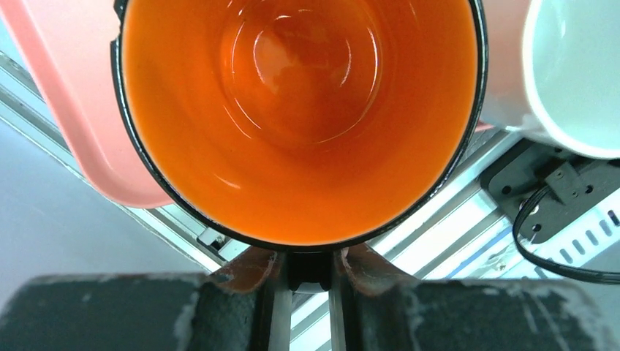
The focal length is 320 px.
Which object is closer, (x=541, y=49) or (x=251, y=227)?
(x=251, y=227)

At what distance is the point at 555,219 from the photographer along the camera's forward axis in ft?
0.72

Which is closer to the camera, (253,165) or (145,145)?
(145,145)

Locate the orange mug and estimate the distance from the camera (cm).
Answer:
[300,117], 16.0 cm

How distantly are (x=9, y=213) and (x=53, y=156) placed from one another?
63 millimetres

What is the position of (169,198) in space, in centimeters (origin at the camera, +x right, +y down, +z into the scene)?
(-9.0, 1.4, 19.4)

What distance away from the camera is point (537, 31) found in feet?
0.59

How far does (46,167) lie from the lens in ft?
0.75

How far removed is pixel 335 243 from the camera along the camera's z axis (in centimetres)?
8.9

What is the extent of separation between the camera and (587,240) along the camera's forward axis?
9.10 inches

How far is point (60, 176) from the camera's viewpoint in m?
0.23

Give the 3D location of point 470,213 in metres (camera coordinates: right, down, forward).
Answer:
(0.109, 0.026, 0.221)

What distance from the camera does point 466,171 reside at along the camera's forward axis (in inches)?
8.28

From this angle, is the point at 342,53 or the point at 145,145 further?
the point at 342,53

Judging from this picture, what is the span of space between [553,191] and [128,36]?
9.83 inches

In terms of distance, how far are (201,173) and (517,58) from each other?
0.359ft

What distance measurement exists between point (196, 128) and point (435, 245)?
18.7 cm

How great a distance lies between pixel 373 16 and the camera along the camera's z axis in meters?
0.13
